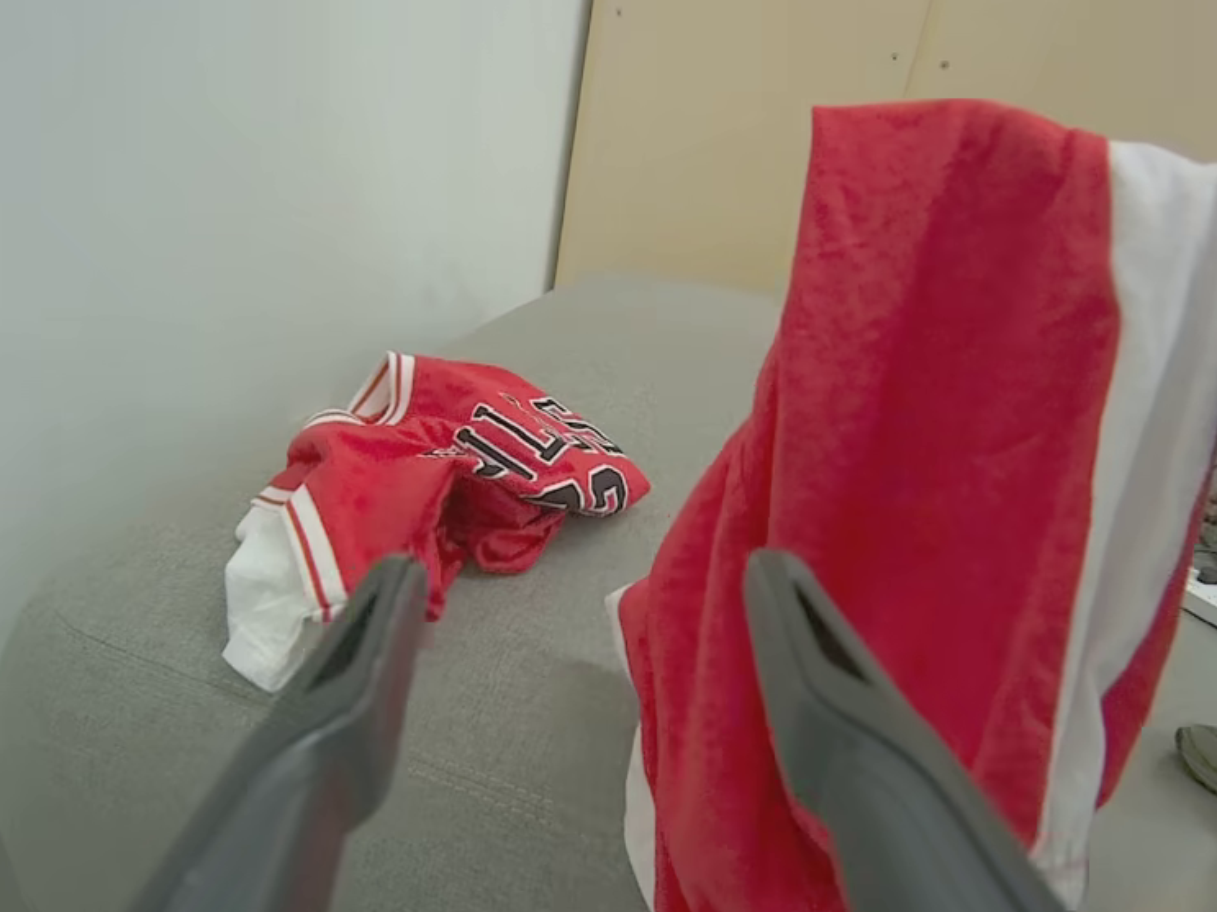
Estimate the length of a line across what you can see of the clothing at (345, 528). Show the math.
True size ≈ 22.0 cm
Edge pixels: (227, 601), (556, 401)
Size in the image = √((556 - 227)² + (601 - 401)²) = 385 px
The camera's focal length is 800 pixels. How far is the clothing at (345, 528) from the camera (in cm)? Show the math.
Distance = focal length × true size / size in the image = 800 × 22.0 / 385 = 45.7 cm
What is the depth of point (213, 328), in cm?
81.0
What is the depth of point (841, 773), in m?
0.079
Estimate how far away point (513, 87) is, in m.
1.237
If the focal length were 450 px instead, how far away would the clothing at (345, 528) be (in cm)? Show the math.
Distance = focal length × true size / size in the image = 450 × 22.0 / 385 = 25.7 cm
